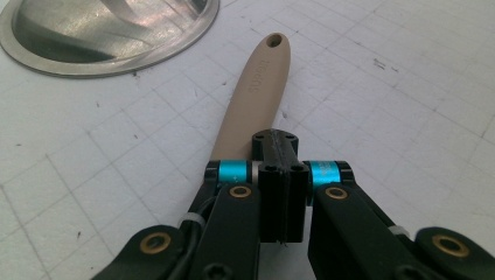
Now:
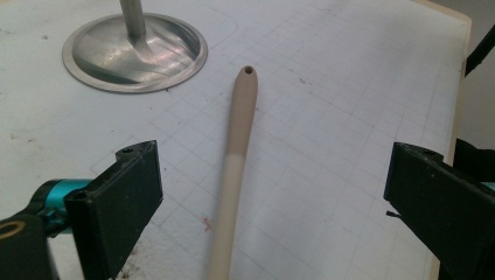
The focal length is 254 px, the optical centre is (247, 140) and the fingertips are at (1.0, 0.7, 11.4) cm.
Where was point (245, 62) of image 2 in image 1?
[277, 28]
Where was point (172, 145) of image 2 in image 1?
[109, 181]
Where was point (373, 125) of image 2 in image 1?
out of view
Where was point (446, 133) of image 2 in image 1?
out of view
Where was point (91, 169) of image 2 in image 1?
out of view
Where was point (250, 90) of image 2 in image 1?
[270, 77]
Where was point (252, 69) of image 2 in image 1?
[282, 39]
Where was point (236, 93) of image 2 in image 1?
[242, 82]
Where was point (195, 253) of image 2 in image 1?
out of view
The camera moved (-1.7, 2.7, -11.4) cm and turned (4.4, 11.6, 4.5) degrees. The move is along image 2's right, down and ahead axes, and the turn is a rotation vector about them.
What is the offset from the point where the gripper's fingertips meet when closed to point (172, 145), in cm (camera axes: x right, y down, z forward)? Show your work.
Same point in image 1: (109, 181)
Lens distortion: small
Without the rotation = (109, 181) rotated by (-4.4, -11.6, -4.5) degrees = (35, 224)
Disparity in x = 35 - 172 = -137 px
Pixels from centre = 35 - 247 = -212 px
Depth = (focal length × move right - pixels from centre × move ahead) / disparity = (254 × (-1.7) - (-212) × (-11.4)) / (-137) = (-431.8 - 2416.8) / (-137) = -2848.6 / (-137) = 20.8 cm
Right of the camera = (x - centre x) × depth / focal length = (172 - 247) × 20.8 / 254 = -6.1 cm
Down from the camera = (y - centre y) × depth / focal length = (145 - 140) × 20.8 / 254 = 0.4 cm
From the fingertips = (right, down, depth) - fingertips = (-6.1, 0.4, 20.8) - (1.0, 0.7, 11.4) = (-7.1, -0.3, 9.4) cm
Would the fingertips close on that exact spot? no
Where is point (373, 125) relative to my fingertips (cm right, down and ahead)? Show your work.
Same point in image 1: out of view, so can't triangulate
Depth by eye ≈ 25.7 cm
Right of the camera = (x - centre x) × depth / focal length = (373 - 247) × 25.7 / 254 = 12.7 cm
Down from the camera = (y - centre y) × depth / focal length = (125 - 140) × 25.7 / 254 = -1.5 cm
From the fingertips = (right, down, depth) - fingertips = (12.7, -1.5, 25.7) - (1.0, 0.7, 11.4) = (11.7, -2.2, 14.3) cm
Would the fingertips close on that exact spot? no
